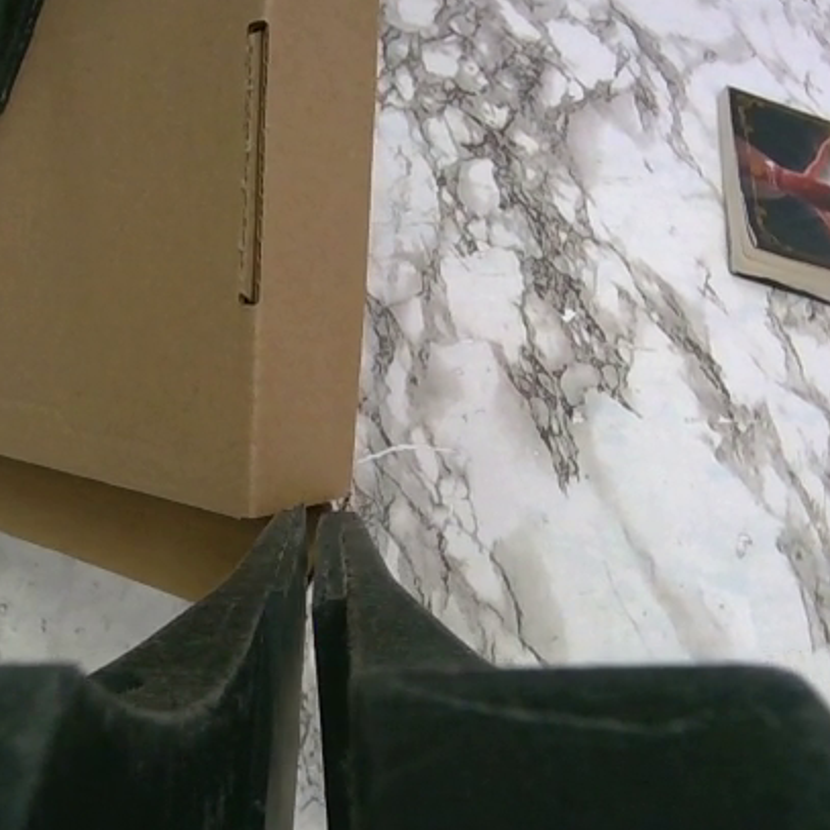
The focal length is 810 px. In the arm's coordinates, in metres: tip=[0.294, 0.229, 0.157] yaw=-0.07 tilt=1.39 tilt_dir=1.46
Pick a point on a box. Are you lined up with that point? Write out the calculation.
Box: pixel (90, 294)
Going straight down, the gripper lands at: (229, 680)
Gap right in the image ≈ -0.048 m
Gap up in the image ≈ 0.055 m
Image right, in the arm's axes = (cos(yaw), sin(yaw)) = (cos(-0.07), sin(-0.07)) = (0.998, -0.070)
Image up, in the arm's axes = (-sin(yaw), cos(yaw)) = (0.070, 0.998)
Move = gap right * image right + gap up * image up = -0.048 * (0.998, -0.070) + 0.055 * (0.070, 0.998) = (-0.044, 0.058) m
New position = tip + move = (0.294, 0.229) + (-0.044, 0.058) = (0.250, 0.287) m
Distance to move = sqrt((-0.044)^2 + 0.058^2) = 0.073 m
Lined up (within 0.02 m)? 0.073 >= 0.02, so no
